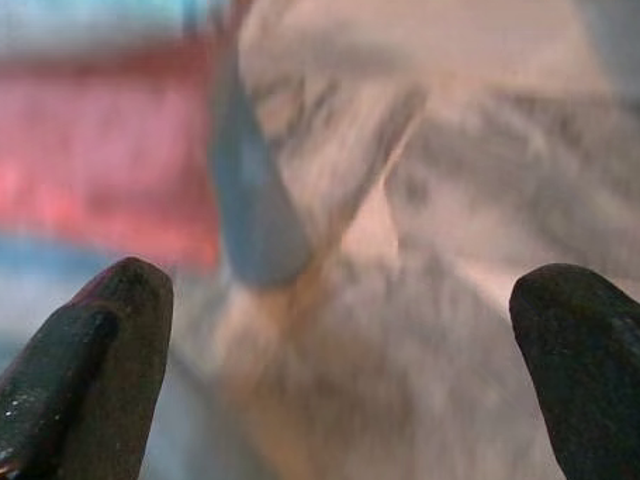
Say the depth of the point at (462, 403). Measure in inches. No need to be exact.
20 inches
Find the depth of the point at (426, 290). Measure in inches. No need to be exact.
23 inches
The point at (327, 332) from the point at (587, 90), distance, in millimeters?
520 millimeters
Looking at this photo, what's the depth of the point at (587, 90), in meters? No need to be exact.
0.80 meters
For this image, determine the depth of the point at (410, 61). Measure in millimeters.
861 millimeters
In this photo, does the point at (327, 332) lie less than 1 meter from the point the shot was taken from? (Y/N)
Y
